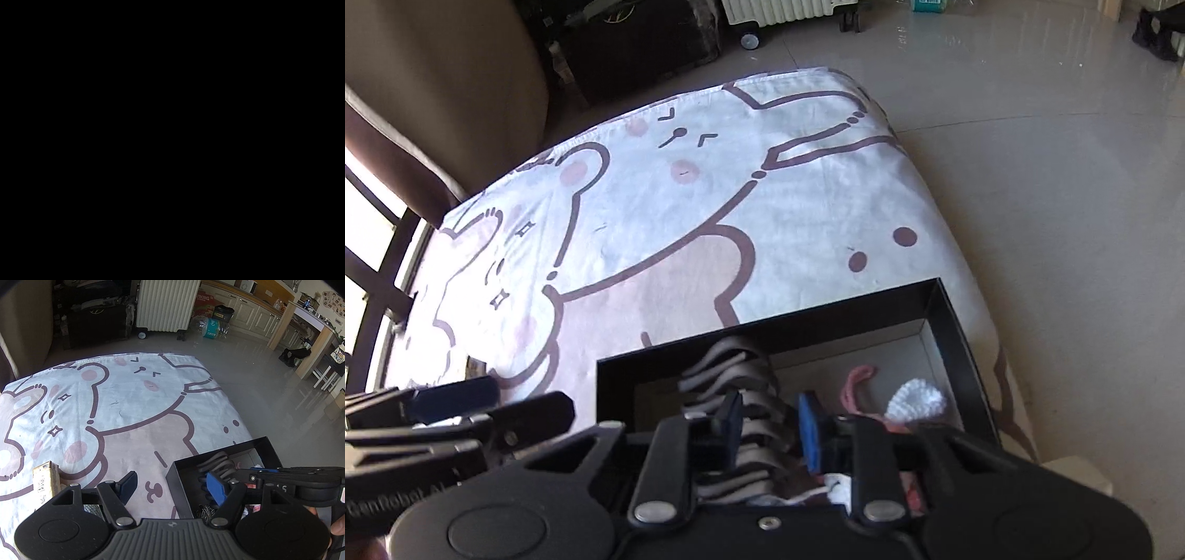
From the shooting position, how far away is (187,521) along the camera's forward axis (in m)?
0.061

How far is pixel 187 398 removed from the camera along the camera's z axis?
0.387 meters

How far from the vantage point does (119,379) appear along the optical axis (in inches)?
15.17

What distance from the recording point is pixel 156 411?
1.130 feet

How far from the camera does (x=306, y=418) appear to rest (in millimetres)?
827

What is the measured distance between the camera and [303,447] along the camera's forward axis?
0.651m

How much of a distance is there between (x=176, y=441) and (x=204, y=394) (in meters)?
0.171

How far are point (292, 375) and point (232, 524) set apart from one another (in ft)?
5.875

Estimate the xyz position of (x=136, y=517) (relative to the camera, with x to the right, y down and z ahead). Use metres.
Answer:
(-0.055, 0.126, 0.225)

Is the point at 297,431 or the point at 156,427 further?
the point at 297,431

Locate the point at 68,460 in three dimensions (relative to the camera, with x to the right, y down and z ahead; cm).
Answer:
(-18.9, 4.3, 24.7)

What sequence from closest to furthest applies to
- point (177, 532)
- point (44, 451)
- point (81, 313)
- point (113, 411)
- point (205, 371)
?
point (177, 532) < point (44, 451) < point (113, 411) < point (205, 371) < point (81, 313)

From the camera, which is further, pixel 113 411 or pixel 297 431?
pixel 297 431

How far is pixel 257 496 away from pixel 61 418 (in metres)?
0.367

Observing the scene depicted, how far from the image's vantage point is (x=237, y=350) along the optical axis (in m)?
1.101

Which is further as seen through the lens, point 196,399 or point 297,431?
point 297,431

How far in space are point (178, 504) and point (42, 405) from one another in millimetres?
384

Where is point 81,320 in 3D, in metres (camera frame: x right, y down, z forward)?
(-0.501, -0.641, 0.605)

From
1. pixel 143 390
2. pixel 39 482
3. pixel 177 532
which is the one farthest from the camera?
pixel 143 390

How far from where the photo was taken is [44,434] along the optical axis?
26.2 cm

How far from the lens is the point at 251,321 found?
1384 mm

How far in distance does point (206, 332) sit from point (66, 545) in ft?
4.386

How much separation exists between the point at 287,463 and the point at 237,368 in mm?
658
